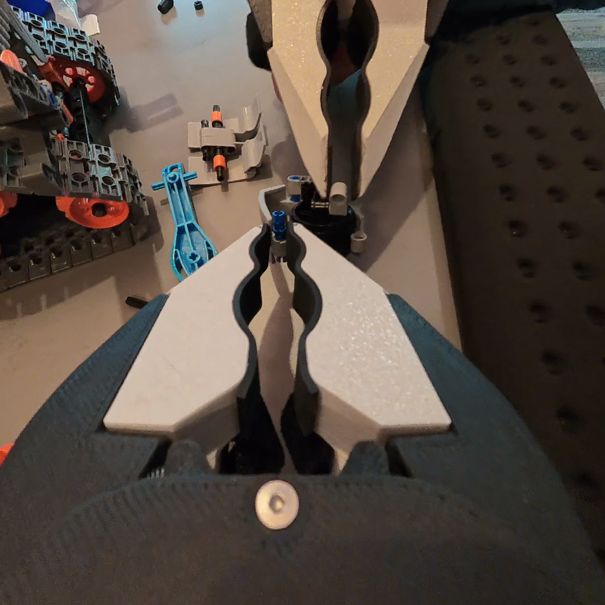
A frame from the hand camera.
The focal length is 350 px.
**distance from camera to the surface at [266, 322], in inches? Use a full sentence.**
The photo places the surface at [266, 322] at a depth of 7.2 inches.

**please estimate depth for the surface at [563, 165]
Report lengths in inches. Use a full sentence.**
Seen from the camera, the surface at [563, 165] lies at a depth of 7.4 inches.

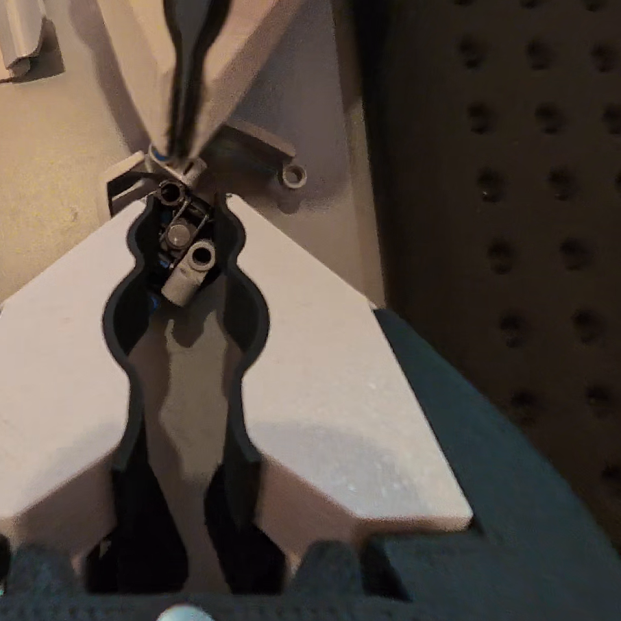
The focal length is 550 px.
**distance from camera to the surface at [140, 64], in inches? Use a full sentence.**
The photo places the surface at [140, 64] at a depth of 4.4 inches.

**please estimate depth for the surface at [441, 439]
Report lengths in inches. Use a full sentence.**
Seen from the camera, the surface at [441, 439] lies at a depth of 3.1 inches.

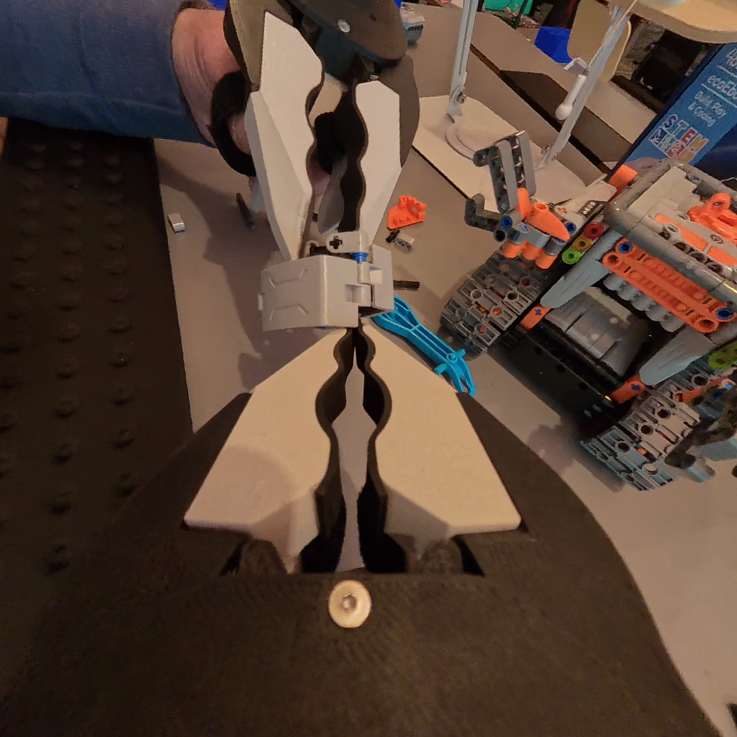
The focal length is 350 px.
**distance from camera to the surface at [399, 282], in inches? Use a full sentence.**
The photo places the surface at [399, 282] at a depth of 10.6 inches.

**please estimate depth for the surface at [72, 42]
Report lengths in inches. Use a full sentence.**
Seen from the camera, the surface at [72, 42] lies at a depth of 7.9 inches.

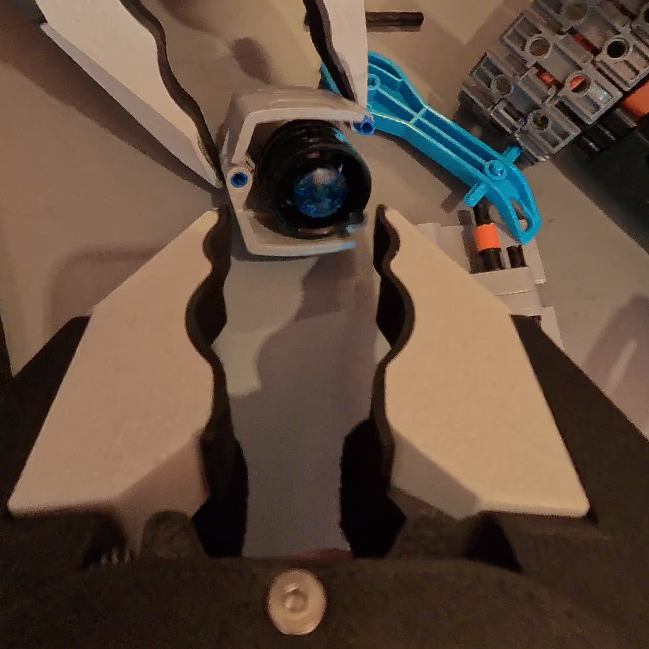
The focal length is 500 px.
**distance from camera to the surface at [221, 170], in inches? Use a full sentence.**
The photo places the surface at [221, 170] at a depth of 5.9 inches.

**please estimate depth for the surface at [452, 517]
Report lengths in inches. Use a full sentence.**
Seen from the camera, the surface at [452, 517] lies at a depth of 2.8 inches.

